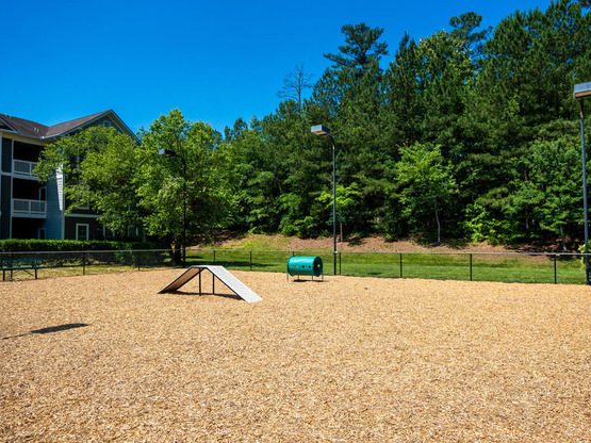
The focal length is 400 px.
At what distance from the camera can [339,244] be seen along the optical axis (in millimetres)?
40205

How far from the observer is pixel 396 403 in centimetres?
455

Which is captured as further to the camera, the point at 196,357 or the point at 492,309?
the point at 492,309

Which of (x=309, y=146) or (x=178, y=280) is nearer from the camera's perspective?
(x=178, y=280)

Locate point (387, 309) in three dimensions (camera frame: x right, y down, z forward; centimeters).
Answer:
(248, 237, 1060)

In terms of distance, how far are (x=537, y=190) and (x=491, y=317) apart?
2428 cm

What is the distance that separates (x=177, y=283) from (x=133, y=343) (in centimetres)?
630

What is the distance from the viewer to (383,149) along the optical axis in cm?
4028

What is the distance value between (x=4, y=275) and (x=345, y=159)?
1170 inches

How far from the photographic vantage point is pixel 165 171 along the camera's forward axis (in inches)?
1006

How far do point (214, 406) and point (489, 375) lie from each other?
12.2ft

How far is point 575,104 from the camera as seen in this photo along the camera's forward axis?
99.2ft

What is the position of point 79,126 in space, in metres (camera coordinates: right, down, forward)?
(-17.73, -7.84, 33.18)

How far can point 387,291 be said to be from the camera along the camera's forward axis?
14114mm

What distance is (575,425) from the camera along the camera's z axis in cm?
392

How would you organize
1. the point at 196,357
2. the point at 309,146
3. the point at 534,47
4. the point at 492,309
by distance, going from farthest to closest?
the point at 309,146, the point at 534,47, the point at 492,309, the point at 196,357

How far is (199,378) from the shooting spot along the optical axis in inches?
216

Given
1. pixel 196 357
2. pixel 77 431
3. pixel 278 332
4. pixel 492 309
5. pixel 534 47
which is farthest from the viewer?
pixel 534 47

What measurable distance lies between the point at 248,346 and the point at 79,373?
2.61 m

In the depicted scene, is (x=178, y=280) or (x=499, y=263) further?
(x=499, y=263)

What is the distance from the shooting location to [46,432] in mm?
3998

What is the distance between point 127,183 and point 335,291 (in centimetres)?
1980

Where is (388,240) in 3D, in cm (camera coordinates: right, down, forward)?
(905, 181, 3822)
